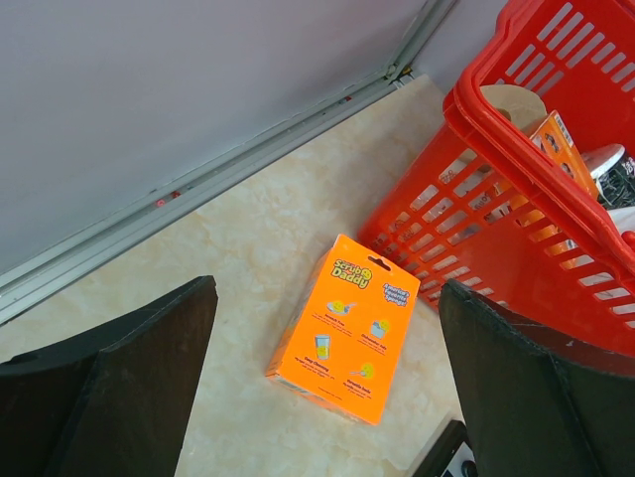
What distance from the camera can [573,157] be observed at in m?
0.38

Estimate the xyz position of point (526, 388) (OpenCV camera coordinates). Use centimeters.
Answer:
(4.3, 3.1, 8.0)

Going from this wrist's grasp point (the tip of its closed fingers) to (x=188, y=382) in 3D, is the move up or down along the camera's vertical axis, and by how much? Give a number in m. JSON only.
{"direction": "down", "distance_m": 0.026}

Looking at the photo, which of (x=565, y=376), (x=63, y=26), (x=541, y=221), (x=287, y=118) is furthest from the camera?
(x=287, y=118)

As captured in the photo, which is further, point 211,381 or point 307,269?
point 307,269

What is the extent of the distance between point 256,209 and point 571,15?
0.40m

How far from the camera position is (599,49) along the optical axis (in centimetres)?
41.8

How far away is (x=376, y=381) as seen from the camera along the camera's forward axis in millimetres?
347

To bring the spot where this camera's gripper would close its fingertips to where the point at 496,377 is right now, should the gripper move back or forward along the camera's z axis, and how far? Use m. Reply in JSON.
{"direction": "back", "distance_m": 0.054}

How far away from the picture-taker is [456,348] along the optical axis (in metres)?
0.13

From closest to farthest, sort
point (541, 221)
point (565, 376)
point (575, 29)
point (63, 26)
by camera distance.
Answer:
point (565, 376) → point (63, 26) → point (541, 221) → point (575, 29)

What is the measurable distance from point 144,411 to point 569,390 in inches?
3.67

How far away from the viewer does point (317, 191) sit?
1.486 ft

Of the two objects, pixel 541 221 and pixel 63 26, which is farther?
pixel 541 221

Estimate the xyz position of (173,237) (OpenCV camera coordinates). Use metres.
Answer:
(-0.143, -0.002, 0.371)

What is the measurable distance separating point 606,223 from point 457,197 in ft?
0.32

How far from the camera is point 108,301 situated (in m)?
0.33

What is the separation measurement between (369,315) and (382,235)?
8.2 cm

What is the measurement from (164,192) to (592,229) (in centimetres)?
40.1

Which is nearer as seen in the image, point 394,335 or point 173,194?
point 394,335

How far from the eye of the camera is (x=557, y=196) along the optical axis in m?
0.23

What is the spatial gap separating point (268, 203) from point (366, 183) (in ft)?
0.44

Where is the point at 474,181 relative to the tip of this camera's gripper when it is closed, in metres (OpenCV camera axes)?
(0.107, -0.060, 0.125)

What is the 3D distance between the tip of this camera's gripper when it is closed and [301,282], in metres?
0.26

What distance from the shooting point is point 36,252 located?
0.35 meters

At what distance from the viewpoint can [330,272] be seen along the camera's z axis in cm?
37.2

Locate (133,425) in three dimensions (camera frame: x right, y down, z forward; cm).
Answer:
(-4.5, 4.4, 9.1)
